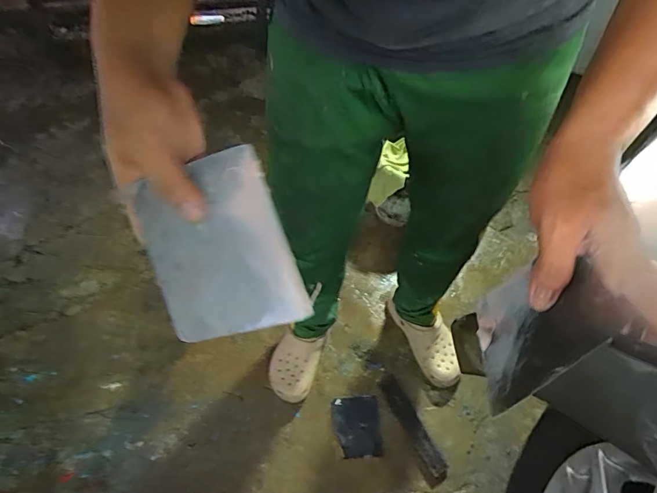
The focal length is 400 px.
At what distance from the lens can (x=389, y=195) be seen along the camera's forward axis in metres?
1.19

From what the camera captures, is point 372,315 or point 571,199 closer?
point 571,199

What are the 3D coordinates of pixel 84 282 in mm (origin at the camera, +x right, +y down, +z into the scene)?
(-765, 114, 1268)

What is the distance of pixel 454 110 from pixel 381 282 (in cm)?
77.5

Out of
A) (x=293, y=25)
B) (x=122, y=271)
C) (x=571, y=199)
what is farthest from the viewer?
(x=122, y=271)

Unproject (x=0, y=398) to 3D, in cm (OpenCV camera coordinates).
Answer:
(-87.8, 40.7, 108.2)

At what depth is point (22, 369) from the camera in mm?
1117

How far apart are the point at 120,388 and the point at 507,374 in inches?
42.40

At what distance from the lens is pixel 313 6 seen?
42.3 cm

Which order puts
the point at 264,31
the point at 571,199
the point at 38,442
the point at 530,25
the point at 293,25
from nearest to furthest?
the point at 571,199 < the point at 530,25 < the point at 293,25 < the point at 264,31 < the point at 38,442

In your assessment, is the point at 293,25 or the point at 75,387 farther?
the point at 75,387

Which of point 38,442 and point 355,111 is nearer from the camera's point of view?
point 355,111

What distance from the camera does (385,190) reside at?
45.88 inches

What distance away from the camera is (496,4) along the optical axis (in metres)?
0.34

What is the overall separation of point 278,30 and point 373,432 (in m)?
0.89

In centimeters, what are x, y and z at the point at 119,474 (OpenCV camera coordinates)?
(-49.3, 53.8, 95.3)

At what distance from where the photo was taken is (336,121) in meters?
0.52

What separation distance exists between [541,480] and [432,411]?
0.29 metres

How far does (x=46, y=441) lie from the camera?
1.02 meters

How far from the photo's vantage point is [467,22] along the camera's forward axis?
1.162 feet

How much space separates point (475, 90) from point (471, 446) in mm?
862

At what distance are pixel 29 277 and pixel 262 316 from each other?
4.980ft

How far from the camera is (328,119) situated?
519 mm
